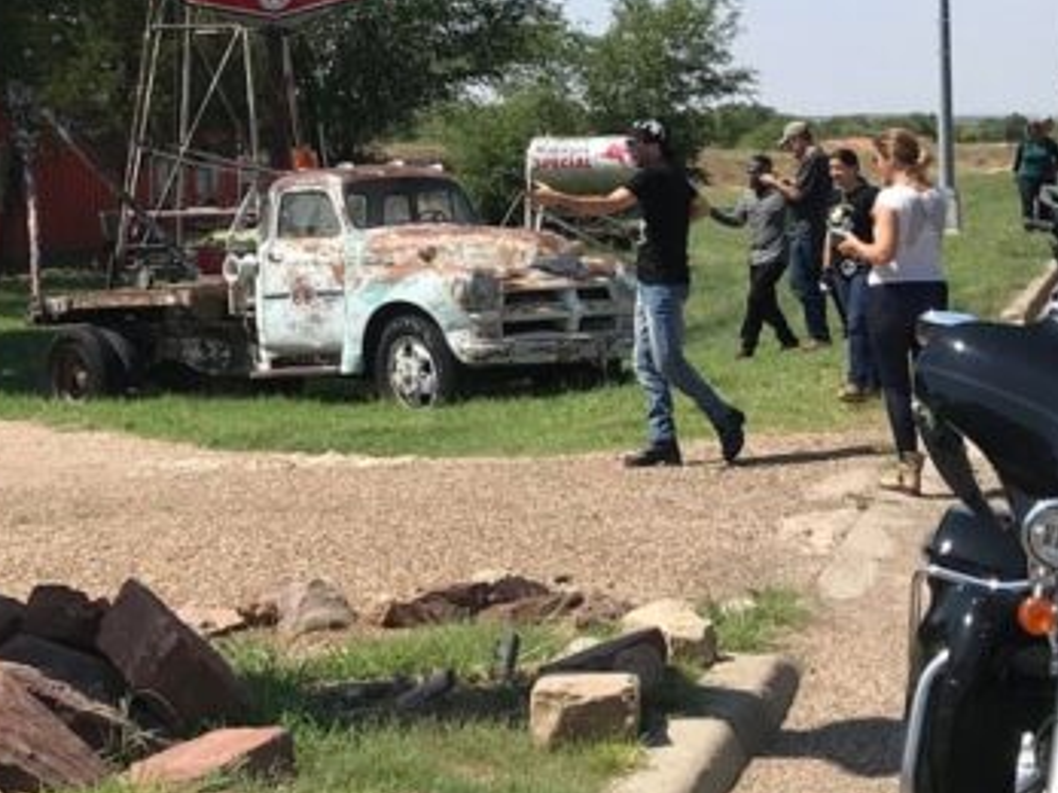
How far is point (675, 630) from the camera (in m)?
8.023
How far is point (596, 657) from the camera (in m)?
7.348
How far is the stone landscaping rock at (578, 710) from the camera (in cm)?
667.6
